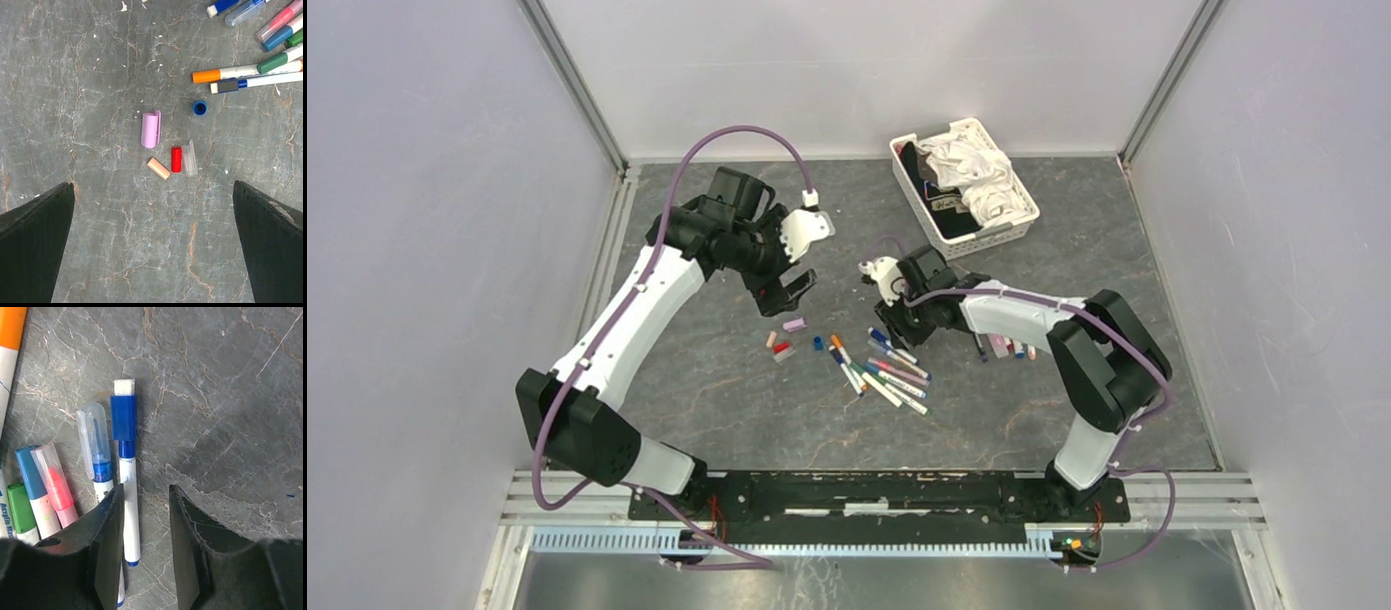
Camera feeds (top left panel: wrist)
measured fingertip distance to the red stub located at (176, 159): 7.4 in
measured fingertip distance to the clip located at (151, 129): 6.8 in
